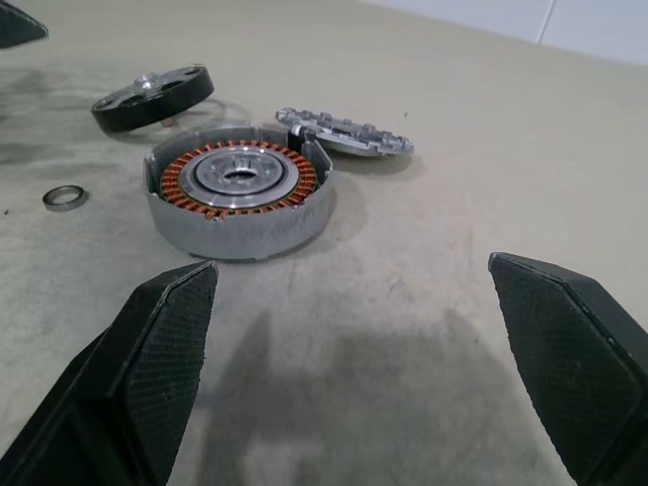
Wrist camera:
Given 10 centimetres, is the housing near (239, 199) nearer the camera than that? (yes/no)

No.

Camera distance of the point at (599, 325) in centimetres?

6.5

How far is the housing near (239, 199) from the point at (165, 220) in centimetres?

3.3

